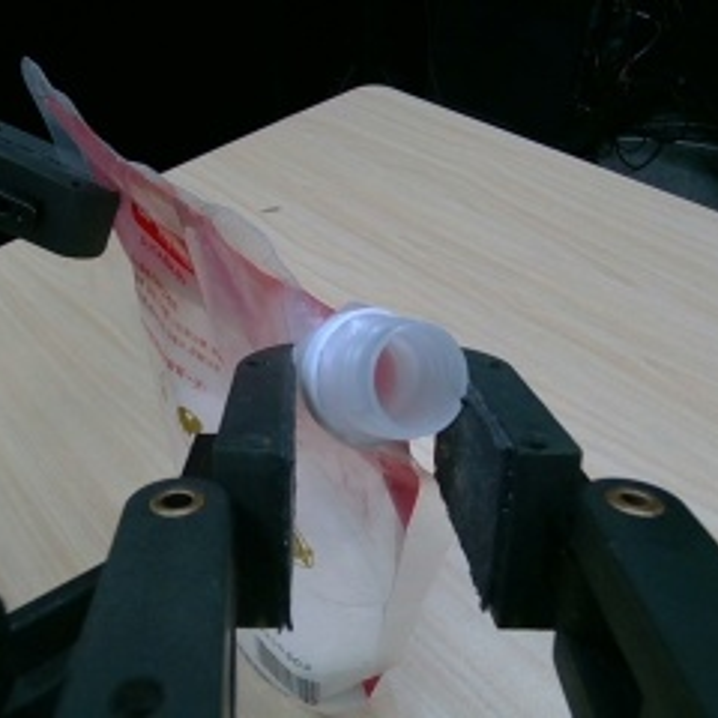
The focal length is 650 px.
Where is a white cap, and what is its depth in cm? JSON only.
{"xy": [381, 366], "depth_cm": 7.9}
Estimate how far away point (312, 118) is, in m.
0.587
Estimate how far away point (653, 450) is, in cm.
31.8
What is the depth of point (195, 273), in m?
0.173
